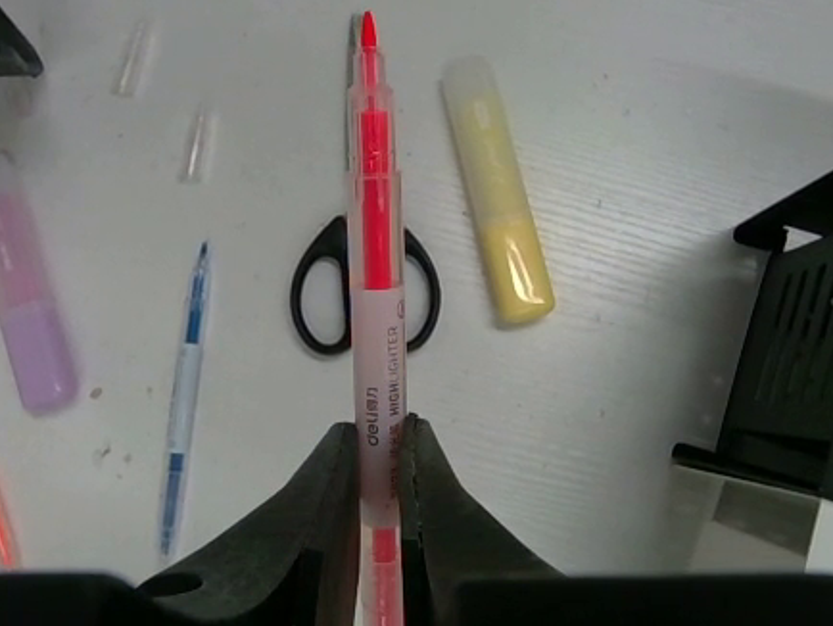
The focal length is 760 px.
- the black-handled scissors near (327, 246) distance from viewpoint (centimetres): 34
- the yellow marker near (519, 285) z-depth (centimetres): 32
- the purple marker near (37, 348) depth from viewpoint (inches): 13
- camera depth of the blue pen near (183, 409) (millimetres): 334
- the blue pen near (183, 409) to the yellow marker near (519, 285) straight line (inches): 6
